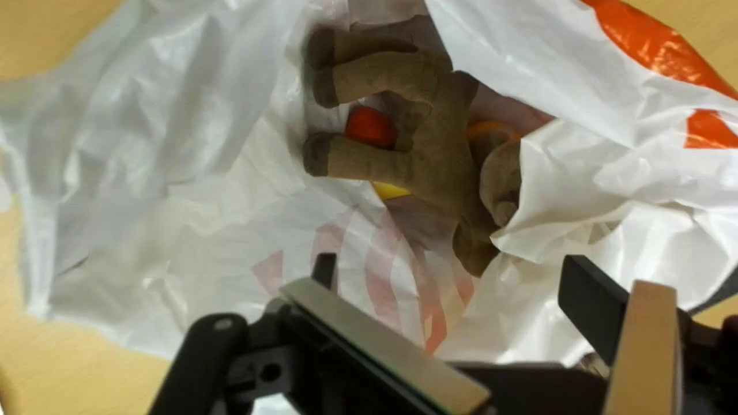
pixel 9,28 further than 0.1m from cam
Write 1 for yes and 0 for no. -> 1
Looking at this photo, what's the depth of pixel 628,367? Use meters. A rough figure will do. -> 0.09m or so.
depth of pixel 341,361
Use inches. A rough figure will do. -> 4in, roughly.
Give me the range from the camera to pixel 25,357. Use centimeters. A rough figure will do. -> Maybe 43cm.
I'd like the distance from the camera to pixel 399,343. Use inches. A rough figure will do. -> Maybe 4in.
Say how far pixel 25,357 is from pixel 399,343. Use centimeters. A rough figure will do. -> Estimated: 51cm.
